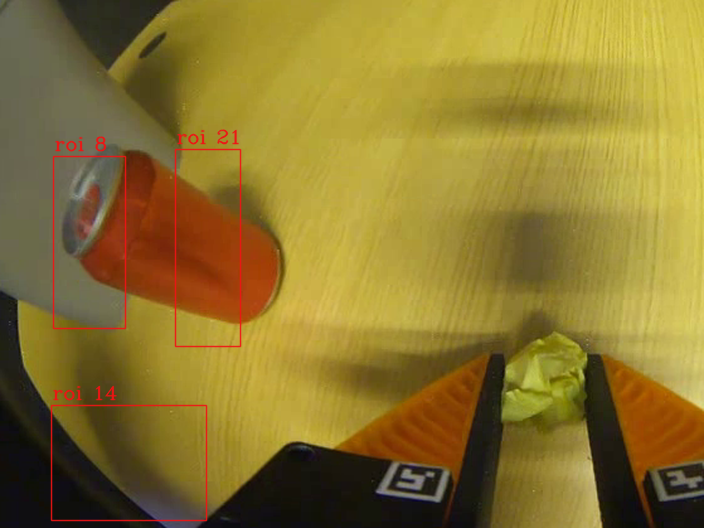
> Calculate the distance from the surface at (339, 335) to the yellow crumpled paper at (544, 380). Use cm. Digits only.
9.4
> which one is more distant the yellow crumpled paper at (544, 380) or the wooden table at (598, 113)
wooden table
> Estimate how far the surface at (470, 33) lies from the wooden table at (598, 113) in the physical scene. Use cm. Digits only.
10.4
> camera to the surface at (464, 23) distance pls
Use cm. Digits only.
20.2
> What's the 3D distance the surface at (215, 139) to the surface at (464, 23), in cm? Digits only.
19.2
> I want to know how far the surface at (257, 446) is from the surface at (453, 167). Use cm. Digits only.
19.7
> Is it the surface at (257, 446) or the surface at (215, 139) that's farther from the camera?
surface at (215, 139)
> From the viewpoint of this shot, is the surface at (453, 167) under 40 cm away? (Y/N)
Y
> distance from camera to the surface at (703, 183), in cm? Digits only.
12.0
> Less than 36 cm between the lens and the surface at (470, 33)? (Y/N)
Y
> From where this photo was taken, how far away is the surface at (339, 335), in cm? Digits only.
18.5
